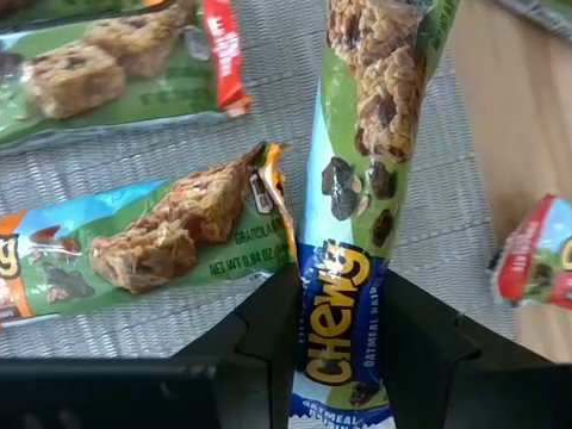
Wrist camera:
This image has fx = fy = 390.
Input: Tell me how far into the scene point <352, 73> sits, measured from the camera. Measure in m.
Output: ~0.091 m
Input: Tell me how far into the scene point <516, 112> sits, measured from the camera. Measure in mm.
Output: ~139 mm
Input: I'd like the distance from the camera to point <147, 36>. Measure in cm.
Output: ~11.5 cm
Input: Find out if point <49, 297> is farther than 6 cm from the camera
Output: yes
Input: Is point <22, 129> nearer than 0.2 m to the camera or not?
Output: yes
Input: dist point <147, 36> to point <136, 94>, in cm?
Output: ~1.7 cm
